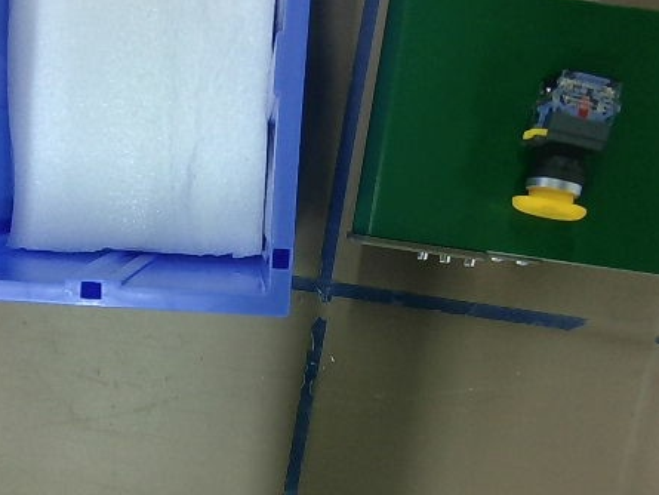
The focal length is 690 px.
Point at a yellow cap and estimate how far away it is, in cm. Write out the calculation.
Location: (548, 203)
Edges: (514, 196), (586, 210)
Apparent size = √((586 - 514)² + (210 - 196)²) = 73 px
True size ≈ 4.1 cm
Distance from the camera = focal length × true size / apparent size = 690 × 4.1 / 73 = 38.8 cm
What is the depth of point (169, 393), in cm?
50.4
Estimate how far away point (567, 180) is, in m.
0.40
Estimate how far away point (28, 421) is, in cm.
51.0
